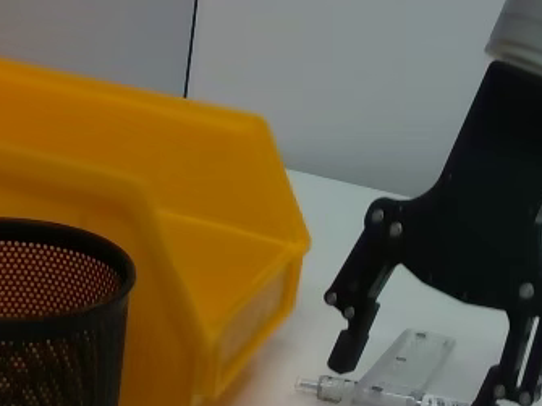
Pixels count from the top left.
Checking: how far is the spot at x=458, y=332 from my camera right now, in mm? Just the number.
578
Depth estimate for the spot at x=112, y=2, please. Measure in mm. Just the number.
706
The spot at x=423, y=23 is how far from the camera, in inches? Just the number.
32.6
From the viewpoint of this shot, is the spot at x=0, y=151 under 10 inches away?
Nope
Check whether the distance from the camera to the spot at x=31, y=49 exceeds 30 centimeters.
Yep
